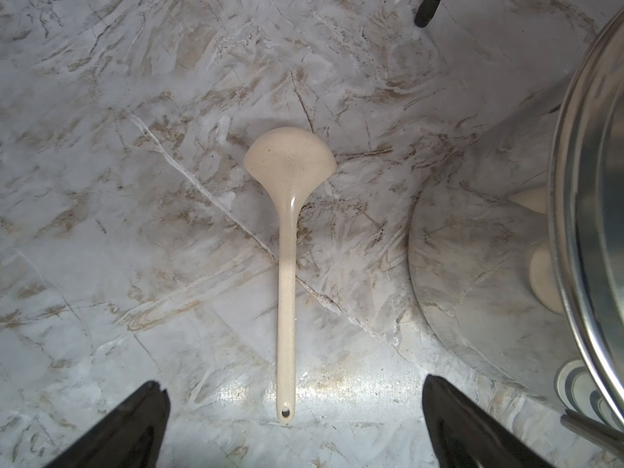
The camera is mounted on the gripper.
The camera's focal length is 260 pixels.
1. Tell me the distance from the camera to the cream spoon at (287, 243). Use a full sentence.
The distance from the camera to the cream spoon at (287, 243) comes out to 9.2 in.
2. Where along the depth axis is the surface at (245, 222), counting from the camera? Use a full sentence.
The distance between the lens and the surface at (245, 222) is 10.7 in.
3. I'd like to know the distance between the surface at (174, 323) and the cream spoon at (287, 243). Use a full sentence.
The distance separating the surface at (174, 323) and the cream spoon at (287, 243) is roughly 5.5 in.
